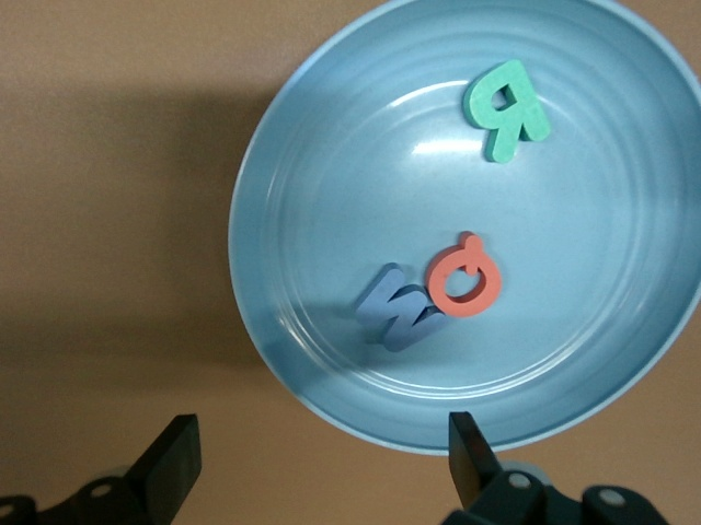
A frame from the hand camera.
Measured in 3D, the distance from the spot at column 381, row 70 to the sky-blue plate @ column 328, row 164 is 4 centimetres.
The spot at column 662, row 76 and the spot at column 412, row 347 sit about 15 centimetres from each other.
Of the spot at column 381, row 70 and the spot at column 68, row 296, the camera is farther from the spot at column 68, row 296.
